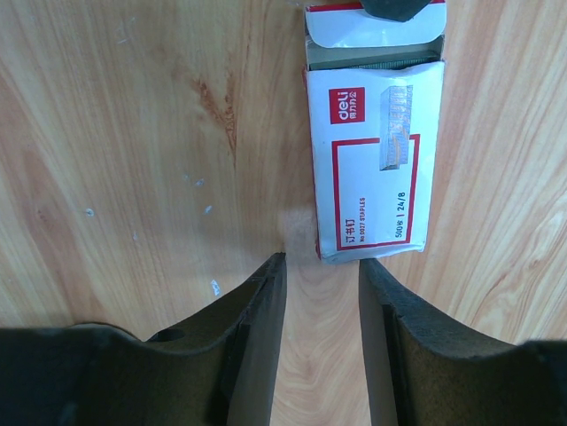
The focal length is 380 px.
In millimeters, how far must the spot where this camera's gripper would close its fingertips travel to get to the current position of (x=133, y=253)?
71

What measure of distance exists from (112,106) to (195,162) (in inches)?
1.12

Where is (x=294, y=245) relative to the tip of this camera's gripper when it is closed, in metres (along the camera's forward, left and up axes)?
(0.000, 0.010, 0.006)

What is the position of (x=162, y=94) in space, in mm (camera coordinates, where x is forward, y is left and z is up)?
(118, 35, 35)

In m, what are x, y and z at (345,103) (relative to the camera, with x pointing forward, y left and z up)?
(0.107, -0.018, 0.031)

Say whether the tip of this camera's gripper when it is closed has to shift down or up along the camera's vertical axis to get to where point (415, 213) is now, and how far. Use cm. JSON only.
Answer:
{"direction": "up", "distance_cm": 1.9}

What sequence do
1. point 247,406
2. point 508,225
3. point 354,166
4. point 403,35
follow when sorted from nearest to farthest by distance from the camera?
point 247,406
point 403,35
point 354,166
point 508,225

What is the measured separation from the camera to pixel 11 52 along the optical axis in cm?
11.2

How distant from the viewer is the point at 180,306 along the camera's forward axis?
0.17m

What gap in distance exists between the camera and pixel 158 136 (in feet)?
0.41

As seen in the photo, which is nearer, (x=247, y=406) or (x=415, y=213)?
(x=247, y=406)

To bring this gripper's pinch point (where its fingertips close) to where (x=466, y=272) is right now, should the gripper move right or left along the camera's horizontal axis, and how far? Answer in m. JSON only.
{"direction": "right", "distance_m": 0.064}

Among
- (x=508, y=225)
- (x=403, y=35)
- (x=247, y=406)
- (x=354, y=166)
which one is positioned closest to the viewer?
(x=247, y=406)

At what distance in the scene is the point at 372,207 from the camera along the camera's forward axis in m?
0.13

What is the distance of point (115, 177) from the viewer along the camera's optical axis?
0.13m

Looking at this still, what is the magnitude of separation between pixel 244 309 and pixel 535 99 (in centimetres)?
11.2

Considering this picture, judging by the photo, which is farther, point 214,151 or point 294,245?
point 294,245

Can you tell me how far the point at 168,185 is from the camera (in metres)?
0.13

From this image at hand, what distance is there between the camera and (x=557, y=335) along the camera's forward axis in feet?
0.60

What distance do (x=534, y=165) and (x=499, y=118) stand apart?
2.6 cm

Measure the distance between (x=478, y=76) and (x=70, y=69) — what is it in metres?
0.12

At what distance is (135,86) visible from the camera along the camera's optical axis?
116 millimetres

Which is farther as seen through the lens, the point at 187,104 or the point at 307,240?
the point at 307,240

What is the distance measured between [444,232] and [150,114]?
11.3 cm

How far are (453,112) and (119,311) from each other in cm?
15.1

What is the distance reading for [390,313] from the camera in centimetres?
8.5

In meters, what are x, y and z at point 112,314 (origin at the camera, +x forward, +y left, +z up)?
(0.168, 0.071, -0.043)
